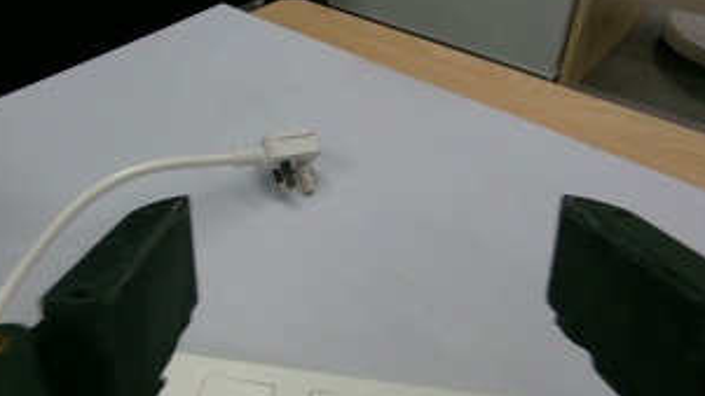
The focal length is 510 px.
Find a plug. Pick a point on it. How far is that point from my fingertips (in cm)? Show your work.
Where the fingertips would meet: pixel (369, 221), depth ≈ 11.2 cm
Plug: pixel (291, 148), depth ≈ 30.5 cm
Ahead = object depth − fingertip depth = 30.5 − 11.2 = 19.3 cm
Right of the fingertips ≈ -3.1 cm
Down from the fingertips ≈ -3.2 cm
Distance = √(ahead² + right² + down²) = √(19.3² + (-3.1)² + (-3.2)²) = 19.8 cm
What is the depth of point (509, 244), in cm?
28.2
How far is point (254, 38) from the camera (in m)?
0.488
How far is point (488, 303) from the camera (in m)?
0.254
